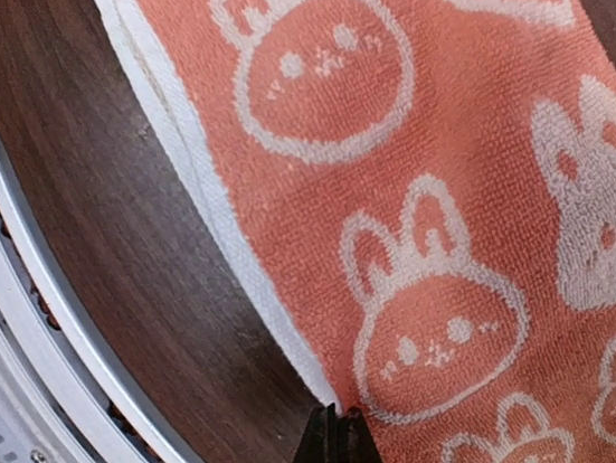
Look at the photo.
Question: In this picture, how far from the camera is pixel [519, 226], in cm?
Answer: About 9.4 centimetres

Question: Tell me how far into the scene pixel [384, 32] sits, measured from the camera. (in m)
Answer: About 0.092 metres

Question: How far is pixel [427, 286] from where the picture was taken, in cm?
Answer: About 9.8 centimetres

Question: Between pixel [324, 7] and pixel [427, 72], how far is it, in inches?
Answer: About 1.3 inches

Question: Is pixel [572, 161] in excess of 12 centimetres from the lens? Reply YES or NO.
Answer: NO

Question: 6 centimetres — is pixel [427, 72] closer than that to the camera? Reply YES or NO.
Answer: NO

